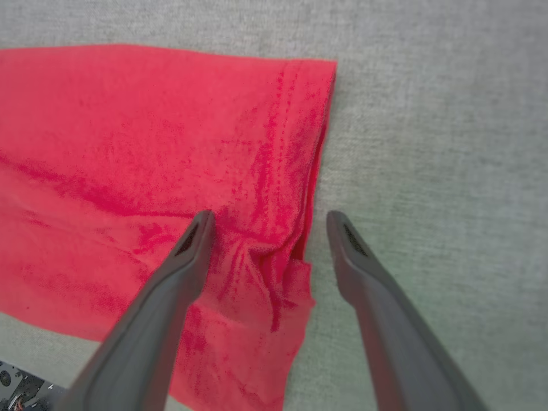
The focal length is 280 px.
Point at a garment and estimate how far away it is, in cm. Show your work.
Pixel: (101, 142)
Endpoints: (95, 339), (119, 46)
Size in pixels = √((119 − 95)² + (339 − 46)²) = 294 px
Actual size ≈ 14.3 cm
Distance from the camera = focal length × actual size / size in pixels = 280 × 14.3 / 294 = 13.6 cm
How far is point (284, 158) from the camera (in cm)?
10.9
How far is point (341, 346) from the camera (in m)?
0.118
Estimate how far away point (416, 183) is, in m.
0.107
